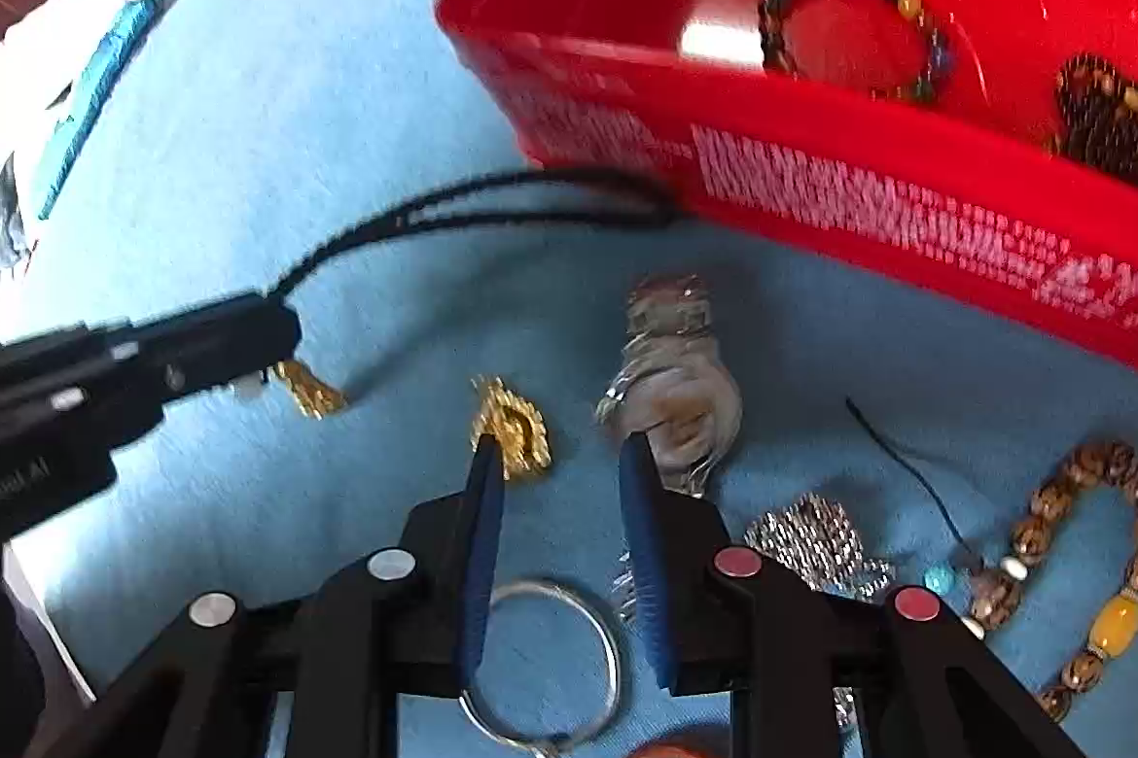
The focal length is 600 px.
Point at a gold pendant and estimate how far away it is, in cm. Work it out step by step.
Position in the image: (512, 418)
Edge pixels: (499, 378), (516, 479)
Size in pixels = √((516 - 499)² + (479 - 378)²) = 102 px
Real size ≈ 2.8 cm
Depth = focal length · real size / size in pixels = 600 · 2.8 / 102 = 16.5 cm
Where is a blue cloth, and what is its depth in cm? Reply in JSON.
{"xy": [302, 93], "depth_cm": 23.4}
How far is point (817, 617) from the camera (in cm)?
6.2
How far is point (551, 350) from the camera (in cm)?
16.0
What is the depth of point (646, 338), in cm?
14.5
